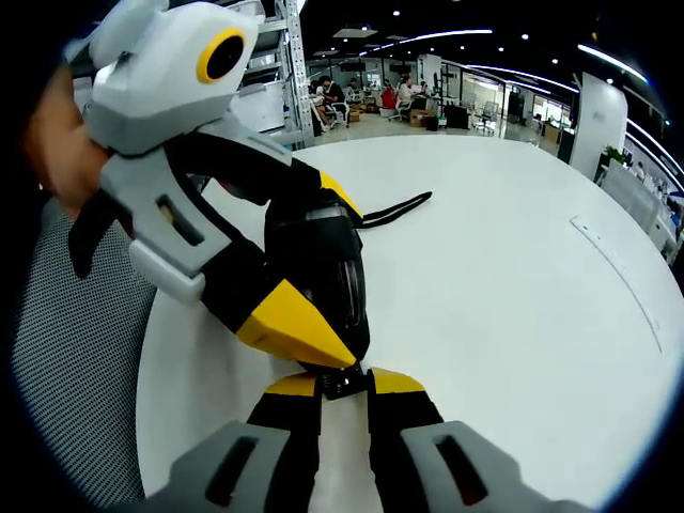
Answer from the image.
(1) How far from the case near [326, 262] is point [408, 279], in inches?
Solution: About 3.9 inches.
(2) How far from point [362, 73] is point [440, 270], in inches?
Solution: About 252.9 inches.
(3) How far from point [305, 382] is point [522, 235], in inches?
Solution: About 10.3 inches.
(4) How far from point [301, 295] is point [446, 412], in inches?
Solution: About 4.1 inches.
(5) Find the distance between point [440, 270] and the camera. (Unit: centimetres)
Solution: About 17.6 centimetres.
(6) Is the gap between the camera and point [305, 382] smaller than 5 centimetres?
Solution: Nope.
